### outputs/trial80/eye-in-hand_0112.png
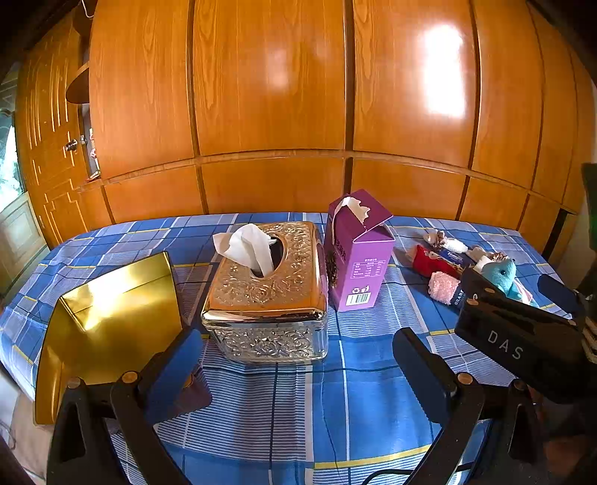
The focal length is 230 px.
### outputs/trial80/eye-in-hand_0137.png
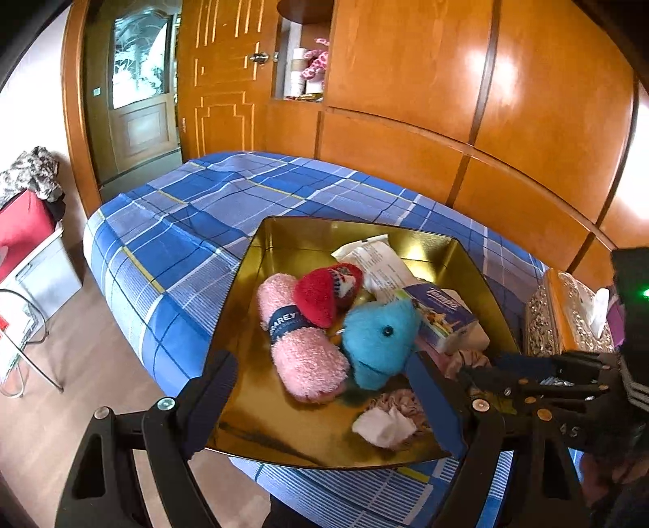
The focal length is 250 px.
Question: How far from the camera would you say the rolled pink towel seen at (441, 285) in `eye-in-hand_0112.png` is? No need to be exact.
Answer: About 0.32 m

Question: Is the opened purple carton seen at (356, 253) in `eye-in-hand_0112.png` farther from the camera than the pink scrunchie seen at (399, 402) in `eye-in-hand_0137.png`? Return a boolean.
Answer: True

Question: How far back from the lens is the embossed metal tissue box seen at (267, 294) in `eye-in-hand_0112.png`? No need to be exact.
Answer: About 0.20 m

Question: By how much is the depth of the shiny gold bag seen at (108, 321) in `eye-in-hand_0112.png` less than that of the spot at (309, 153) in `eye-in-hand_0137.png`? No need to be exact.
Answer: 0.38 m

